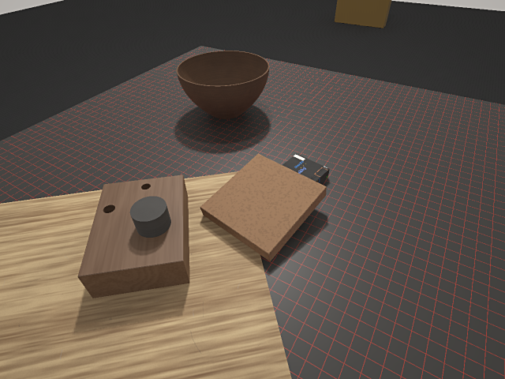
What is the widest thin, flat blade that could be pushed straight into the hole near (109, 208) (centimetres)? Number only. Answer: 1.2
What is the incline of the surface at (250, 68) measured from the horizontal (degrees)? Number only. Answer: 71
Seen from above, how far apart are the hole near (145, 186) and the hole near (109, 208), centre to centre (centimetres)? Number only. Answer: 4.4
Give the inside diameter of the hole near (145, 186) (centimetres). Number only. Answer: 1.0
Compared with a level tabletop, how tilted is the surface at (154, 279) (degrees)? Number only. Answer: 90
